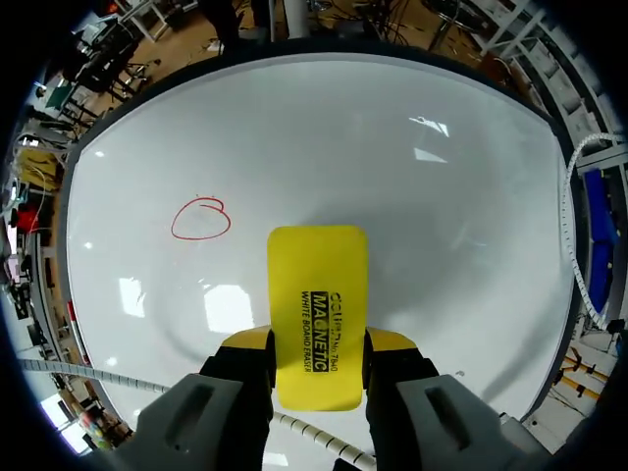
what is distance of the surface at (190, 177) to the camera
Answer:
14.3 cm
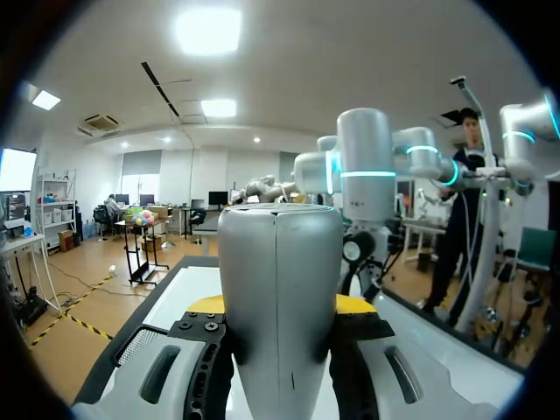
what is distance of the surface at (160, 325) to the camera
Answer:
25.3 cm
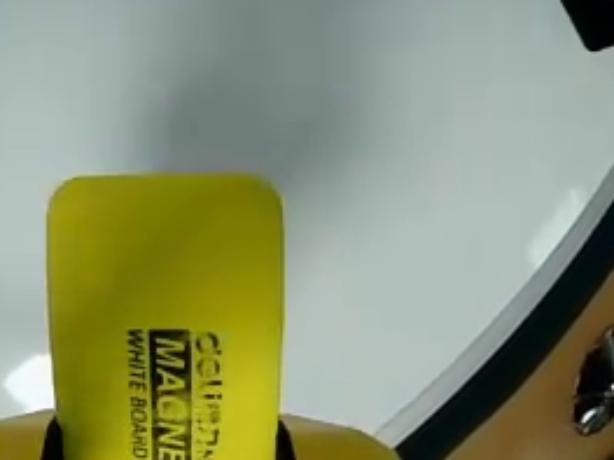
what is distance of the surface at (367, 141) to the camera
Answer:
24.2 cm
